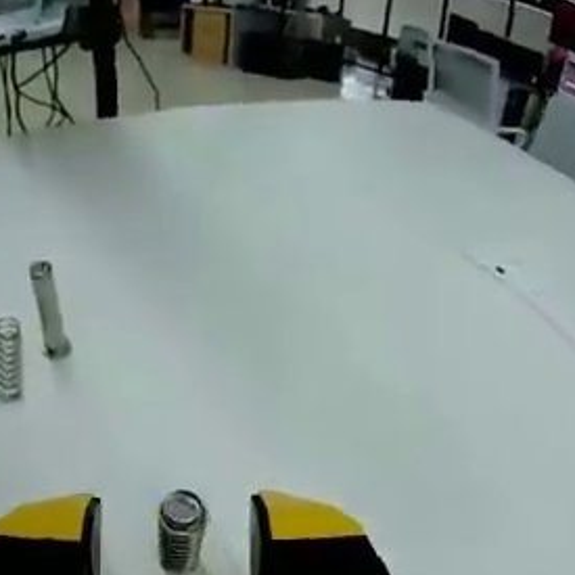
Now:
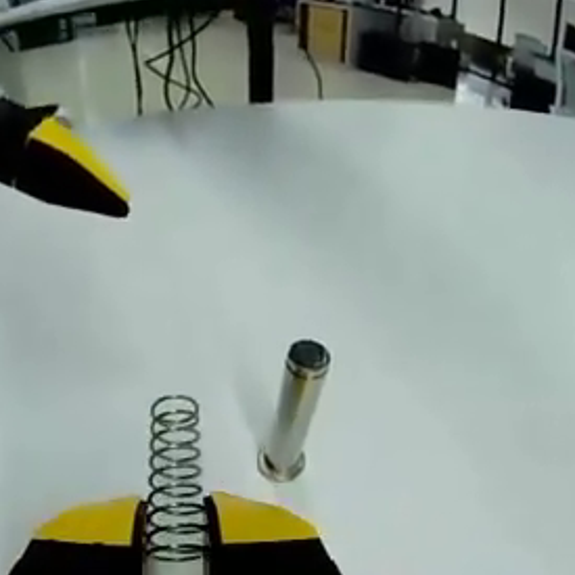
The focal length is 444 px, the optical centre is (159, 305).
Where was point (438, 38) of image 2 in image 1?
[323, 35]
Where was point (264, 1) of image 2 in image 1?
[105, 34]
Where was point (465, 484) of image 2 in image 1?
[182, 358]
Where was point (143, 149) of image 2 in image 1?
out of view
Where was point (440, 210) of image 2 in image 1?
[220, 191]
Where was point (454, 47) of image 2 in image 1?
[338, 42]
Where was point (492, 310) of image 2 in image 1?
[237, 256]
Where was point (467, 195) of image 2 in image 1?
[252, 178]
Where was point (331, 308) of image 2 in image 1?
[106, 264]
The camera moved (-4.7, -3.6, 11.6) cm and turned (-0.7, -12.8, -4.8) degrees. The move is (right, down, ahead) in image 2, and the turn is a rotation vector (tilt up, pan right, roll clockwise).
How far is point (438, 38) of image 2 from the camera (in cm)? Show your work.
Match in image 1: (323, 35)
Lens distortion: too large to triangulate
Depth ≈ 373.4 cm
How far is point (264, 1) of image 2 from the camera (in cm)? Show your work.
Match in image 1: (105, 34)
Lens distortion: too large to triangulate
Depth ≈ 45.9 cm
